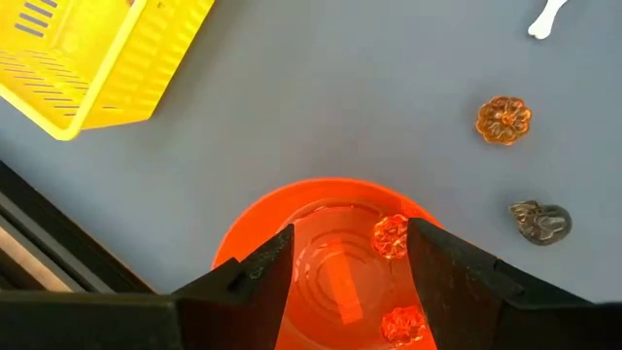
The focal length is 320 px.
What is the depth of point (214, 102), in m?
0.187
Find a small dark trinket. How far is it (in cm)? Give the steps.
Pixel: (542, 220)
Edge pixels: (533, 200), (553, 242)
Size in pixels = √((553 − 533)² + (242 − 200)²) = 47 px
True size ≈ 2.1 cm
Depth = focal length × true size / size in pixels = 320 × 2.1 / 47 = 14.3 cm
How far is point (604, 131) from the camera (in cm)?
14.8
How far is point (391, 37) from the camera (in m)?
0.165
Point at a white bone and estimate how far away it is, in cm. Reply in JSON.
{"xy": [540, 27], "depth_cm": 14.7}
